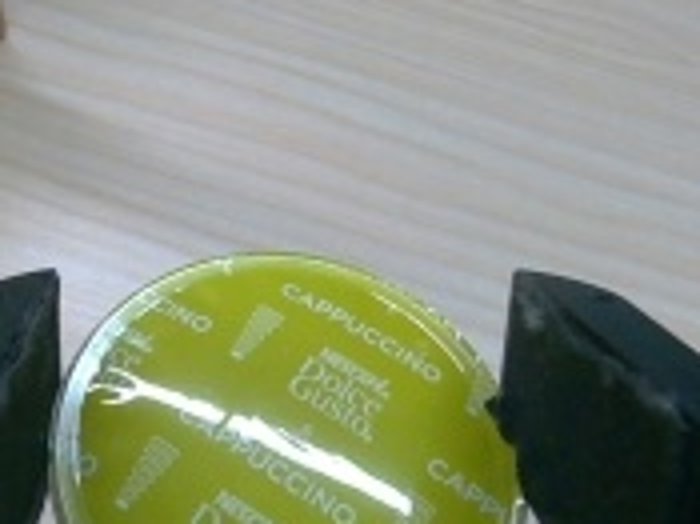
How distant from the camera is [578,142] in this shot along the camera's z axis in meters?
0.25

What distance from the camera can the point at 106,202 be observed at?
0.705 feet

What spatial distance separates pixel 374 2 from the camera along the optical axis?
0.904 ft

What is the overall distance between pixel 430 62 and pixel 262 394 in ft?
0.63

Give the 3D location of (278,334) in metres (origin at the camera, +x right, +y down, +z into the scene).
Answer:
(-0.008, 0.007, 0.089)

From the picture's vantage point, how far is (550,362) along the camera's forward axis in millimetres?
85

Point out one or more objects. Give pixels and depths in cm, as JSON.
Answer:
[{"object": "yellow-green cappuccino capsule", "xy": [290, 466], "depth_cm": 8.3}]

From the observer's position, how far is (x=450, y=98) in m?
0.25

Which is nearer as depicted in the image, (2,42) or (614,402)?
(614,402)

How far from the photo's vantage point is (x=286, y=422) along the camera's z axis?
0.09m

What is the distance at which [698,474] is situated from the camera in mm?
69

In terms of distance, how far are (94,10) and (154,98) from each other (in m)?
0.04

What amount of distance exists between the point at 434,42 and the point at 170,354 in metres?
0.20

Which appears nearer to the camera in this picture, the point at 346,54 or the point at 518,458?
the point at 518,458

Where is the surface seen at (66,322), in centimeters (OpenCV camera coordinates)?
(-6.6, 1.4, 19.3)

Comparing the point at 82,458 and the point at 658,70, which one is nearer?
the point at 82,458

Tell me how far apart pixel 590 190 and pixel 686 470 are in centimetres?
17.8

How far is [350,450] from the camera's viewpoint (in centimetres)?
8.5
